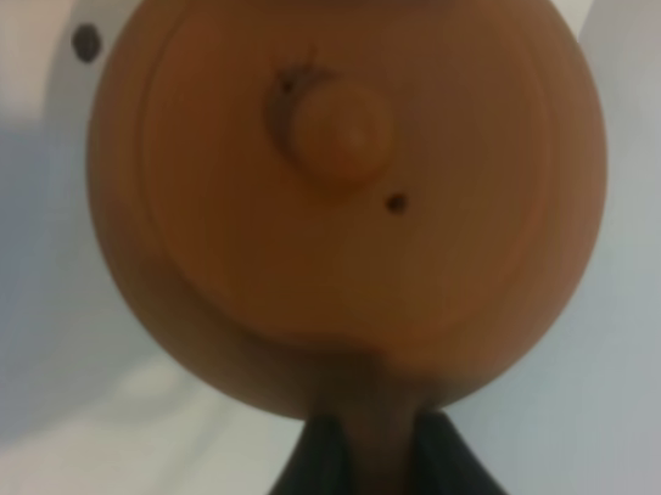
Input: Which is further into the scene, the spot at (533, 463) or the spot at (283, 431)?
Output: The spot at (533, 463)
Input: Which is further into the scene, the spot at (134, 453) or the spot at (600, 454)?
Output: The spot at (600, 454)
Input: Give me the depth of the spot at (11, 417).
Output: Approximately 7.0 inches
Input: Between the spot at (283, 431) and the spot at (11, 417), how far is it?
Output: Approximately 5.1 inches
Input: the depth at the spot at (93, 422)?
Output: Approximately 7.9 inches
